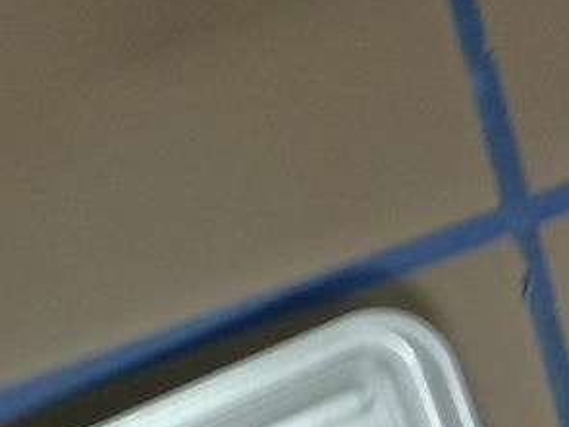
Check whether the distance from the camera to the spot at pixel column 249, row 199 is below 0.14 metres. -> Nope
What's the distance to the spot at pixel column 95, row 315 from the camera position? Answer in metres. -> From where the picture was taken, the spot at pixel column 95, row 315 is about 0.283 metres away.
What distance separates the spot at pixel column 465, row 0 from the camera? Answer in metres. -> Along the camera's viewing axis, the spot at pixel column 465, row 0 is 0.292 metres out.
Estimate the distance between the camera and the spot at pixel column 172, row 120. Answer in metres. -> The spot at pixel column 172, row 120 appears at a camera distance of 0.281 metres.
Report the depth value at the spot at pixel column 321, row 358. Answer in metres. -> The distance between the camera and the spot at pixel column 321, row 358 comes out to 0.290 metres.
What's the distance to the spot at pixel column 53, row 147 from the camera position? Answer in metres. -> The photo places the spot at pixel column 53, row 147 at a depth of 0.275 metres.
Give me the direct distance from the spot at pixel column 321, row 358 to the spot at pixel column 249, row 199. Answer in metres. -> The spot at pixel column 321, row 358 and the spot at pixel column 249, row 199 sit about 0.056 metres from each other.
